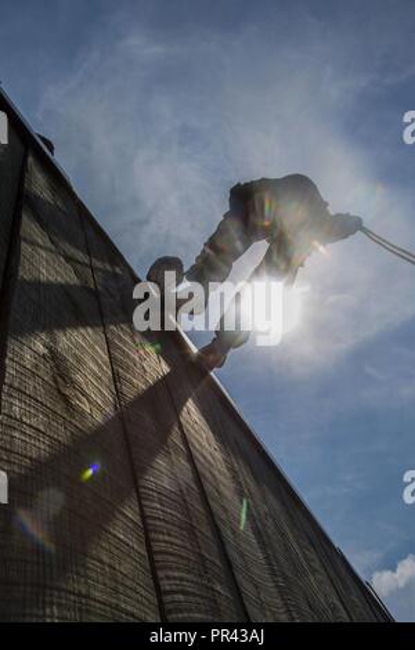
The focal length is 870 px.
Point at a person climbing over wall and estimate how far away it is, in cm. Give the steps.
Pixel: (252, 224)
Endpoints: (199, 351), (318, 191)
Size in the image = sqrt((318 - 199)^2 + (351 - 191)^2) = 199 px
True size ≈ 110.0 cm
Distance from the camera = focal length * true size / size in the image = 870 * 110.0 / 199 = 480.9 cm
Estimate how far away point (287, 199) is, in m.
4.801
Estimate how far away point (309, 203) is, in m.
4.838
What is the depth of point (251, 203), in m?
4.738
